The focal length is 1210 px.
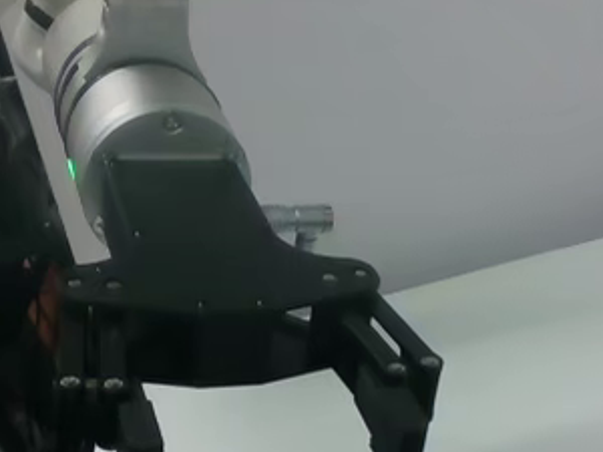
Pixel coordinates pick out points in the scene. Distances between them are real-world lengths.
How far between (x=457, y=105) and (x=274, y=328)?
0.519 m

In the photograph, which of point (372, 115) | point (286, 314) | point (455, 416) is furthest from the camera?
point (372, 115)

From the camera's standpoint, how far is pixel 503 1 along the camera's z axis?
83.2cm

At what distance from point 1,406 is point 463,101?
53.89 inches

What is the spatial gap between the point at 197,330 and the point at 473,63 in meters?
0.535

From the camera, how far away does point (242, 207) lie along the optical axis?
39.4cm

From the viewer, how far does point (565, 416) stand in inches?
22.43

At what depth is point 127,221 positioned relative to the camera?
376mm

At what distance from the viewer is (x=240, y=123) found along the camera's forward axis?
83.0 centimetres

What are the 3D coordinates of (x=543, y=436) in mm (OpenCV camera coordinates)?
(112, 97, 554)

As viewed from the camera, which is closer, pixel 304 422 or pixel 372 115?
pixel 304 422

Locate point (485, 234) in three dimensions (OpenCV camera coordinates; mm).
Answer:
(132, 6, 873)

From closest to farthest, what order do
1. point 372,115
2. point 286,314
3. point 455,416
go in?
point 286,314
point 455,416
point 372,115

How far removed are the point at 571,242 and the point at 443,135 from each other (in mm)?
126

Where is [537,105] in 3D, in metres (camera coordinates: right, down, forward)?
(0.164, -0.083, 0.853)

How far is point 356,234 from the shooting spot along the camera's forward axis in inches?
33.85

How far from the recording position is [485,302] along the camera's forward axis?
0.759 meters

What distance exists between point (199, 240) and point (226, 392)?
13.95 inches

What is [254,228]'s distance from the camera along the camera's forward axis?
38.5 cm

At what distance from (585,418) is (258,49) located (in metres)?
0.368

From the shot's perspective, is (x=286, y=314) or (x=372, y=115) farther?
(x=372, y=115)

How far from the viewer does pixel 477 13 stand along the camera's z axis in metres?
0.833
